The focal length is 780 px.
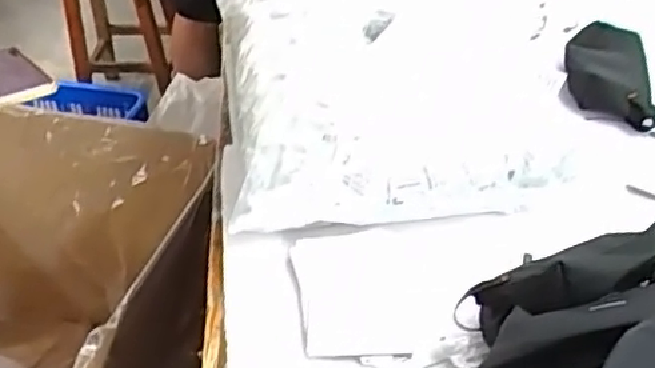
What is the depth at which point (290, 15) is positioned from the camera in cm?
97.6

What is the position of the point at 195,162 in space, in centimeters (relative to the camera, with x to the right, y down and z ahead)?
(-21.0, -3.5, 124.6)

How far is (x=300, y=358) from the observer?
68.3cm

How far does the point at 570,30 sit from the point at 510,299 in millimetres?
641

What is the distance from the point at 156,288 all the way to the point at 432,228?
430 millimetres

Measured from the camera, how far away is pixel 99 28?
99.59 inches

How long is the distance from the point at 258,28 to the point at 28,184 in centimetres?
57.4

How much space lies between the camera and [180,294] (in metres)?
1.057

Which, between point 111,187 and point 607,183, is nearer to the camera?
point 607,183

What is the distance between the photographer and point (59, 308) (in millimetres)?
1486

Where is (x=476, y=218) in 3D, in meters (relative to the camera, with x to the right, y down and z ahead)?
(0.154, 0.035, 0.803)

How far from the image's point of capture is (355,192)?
77.1cm

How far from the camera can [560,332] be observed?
1.778 feet

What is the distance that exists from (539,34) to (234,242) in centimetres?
61.4

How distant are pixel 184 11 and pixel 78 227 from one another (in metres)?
0.740

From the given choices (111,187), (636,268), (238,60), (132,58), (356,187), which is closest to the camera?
(636,268)

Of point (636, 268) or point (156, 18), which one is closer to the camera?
point (636, 268)

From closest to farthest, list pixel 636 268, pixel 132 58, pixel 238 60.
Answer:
1. pixel 636 268
2. pixel 238 60
3. pixel 132 58

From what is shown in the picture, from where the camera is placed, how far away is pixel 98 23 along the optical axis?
2.534 meters

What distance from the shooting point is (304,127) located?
79.0cm

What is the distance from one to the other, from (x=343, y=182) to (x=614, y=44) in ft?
1.639

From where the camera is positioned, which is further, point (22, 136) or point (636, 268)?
point (22, 136)

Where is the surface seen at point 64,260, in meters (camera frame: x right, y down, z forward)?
(-0.470, 0.137, 1.404)
